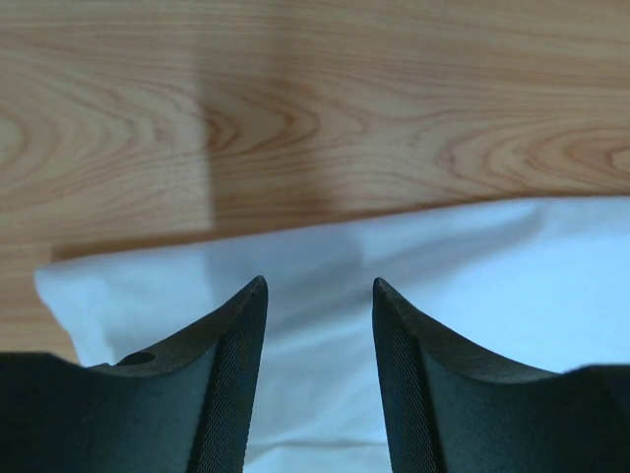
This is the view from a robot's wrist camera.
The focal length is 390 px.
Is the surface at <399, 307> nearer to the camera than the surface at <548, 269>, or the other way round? surface at <399, 307>
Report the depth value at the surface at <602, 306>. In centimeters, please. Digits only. 19.4
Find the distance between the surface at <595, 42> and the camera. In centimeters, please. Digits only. 14.0
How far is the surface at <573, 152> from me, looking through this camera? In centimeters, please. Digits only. 15.7
